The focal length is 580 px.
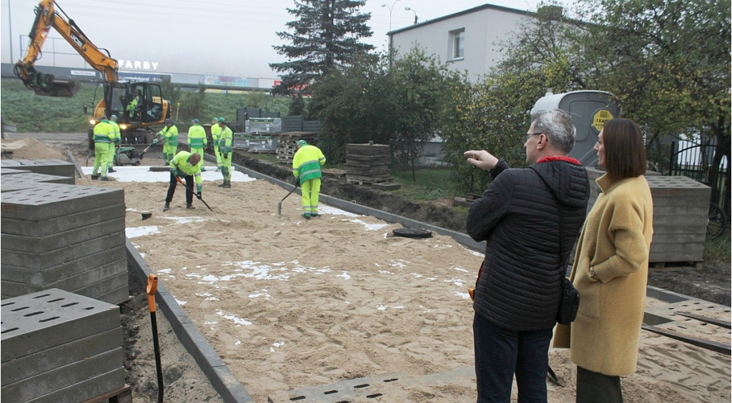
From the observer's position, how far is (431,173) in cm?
1731

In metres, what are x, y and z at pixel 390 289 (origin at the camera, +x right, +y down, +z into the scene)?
(0.28, 1.02, 6.73)

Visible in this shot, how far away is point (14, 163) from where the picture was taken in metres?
7.61

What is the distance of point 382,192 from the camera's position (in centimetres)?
1371

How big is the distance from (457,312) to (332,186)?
9.85 metres

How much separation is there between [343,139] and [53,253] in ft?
49.9

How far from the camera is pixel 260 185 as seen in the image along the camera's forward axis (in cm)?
1666

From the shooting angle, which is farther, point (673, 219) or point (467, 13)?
point (467, 13)

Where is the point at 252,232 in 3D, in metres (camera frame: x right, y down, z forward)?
(-1.95, 0.53, 10.02)

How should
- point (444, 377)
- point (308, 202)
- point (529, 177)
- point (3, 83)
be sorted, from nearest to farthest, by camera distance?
point (529, 177)
point (444, 377)
point (308, 202)
point (3, 83)

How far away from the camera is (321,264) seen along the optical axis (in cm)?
791

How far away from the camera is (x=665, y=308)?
556cm

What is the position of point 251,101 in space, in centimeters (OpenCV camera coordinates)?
(-897, -779, 4553)

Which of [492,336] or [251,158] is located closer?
[492,336]

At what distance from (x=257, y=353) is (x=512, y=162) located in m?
7.18

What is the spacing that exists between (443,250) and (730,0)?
5099 millimetres

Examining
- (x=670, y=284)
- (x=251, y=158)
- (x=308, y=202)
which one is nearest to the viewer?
(x=670, y=284)

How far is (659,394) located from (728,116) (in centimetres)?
580

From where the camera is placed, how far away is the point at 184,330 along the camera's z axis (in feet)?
16.2

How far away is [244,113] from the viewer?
31.3 m

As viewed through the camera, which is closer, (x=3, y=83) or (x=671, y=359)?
(x=671, y=359)

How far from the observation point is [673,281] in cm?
686

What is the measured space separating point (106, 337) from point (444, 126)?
33.1ft
